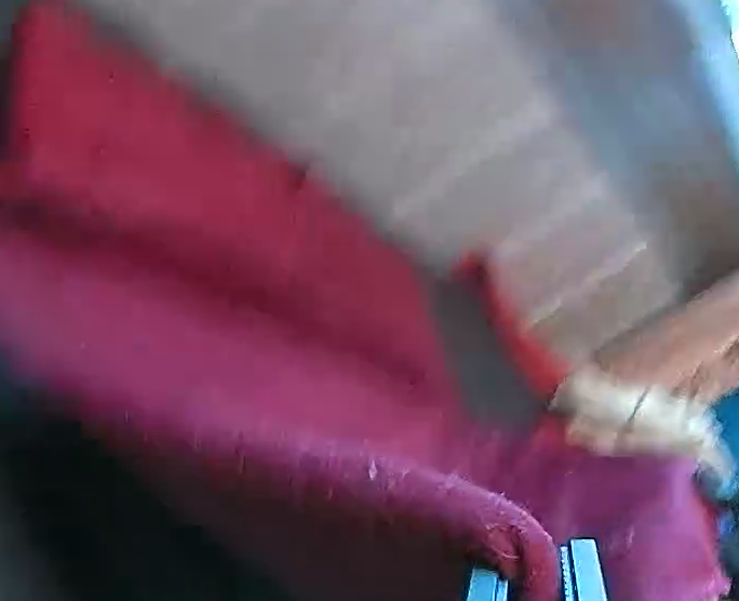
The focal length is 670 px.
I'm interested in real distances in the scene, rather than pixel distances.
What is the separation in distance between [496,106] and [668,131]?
0.799ft

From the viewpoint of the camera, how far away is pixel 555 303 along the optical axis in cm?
97.1

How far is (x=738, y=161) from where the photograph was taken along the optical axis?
810 millimetres

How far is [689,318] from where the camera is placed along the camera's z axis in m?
0.98

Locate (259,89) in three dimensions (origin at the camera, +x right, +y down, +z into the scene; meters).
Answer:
(-0.119, -0.211, 0.639)

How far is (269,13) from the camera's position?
58.3 cm

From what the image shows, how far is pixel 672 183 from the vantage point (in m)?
0.83

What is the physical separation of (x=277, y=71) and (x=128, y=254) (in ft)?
1.37

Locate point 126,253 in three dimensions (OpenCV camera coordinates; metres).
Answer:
(-0.104, -0.021, 0.266)

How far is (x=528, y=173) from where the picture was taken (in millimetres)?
783

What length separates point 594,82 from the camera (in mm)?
695

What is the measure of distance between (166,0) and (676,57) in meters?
0.56

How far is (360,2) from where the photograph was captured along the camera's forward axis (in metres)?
0.59

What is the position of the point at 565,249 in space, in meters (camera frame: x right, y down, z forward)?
(0.271, -0.074, 0.890)

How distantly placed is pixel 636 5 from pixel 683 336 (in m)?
0.57

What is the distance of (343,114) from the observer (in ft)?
2.23
